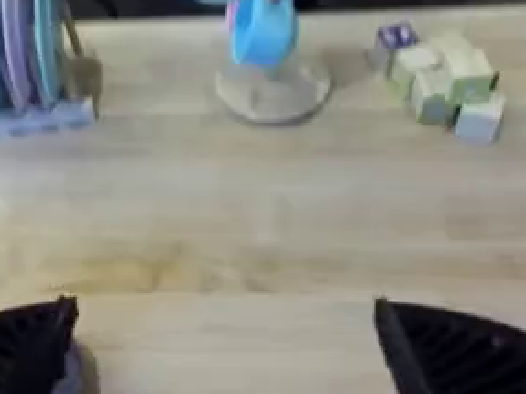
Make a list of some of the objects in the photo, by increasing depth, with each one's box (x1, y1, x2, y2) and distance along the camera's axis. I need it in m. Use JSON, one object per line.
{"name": "wooden block", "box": [444, 49, 499, 104], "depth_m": 0.506}
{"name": "lego brick", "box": [453, 93, 506, 143], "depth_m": 0.529}
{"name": "wooden block", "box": [411, 66, 453, 125], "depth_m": 0.539}
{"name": "wooden block", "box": [389, 44, 440, 99], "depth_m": 0.561}
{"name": "lego brick", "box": [372, 22, 420, 75], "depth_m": 0.580}
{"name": "mug stand", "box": [216, 57, 332, 125], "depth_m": 0.582}

